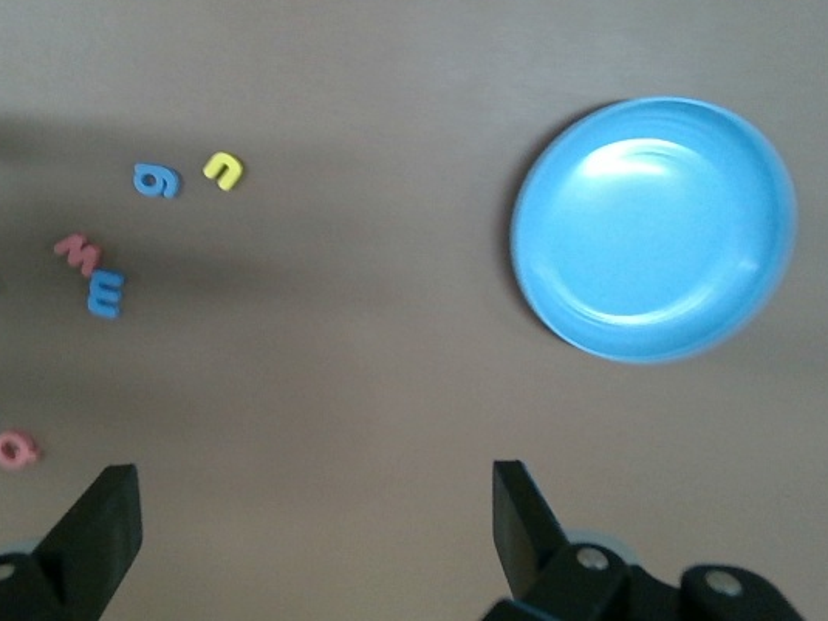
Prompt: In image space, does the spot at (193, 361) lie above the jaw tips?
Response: yes

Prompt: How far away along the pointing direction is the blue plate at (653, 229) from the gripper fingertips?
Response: 29.5 centimeters

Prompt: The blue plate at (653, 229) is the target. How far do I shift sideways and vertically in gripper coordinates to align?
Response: right: 23.9 centimeters, up: 4.2 centimeters

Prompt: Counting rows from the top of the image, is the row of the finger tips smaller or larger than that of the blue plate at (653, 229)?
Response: larger

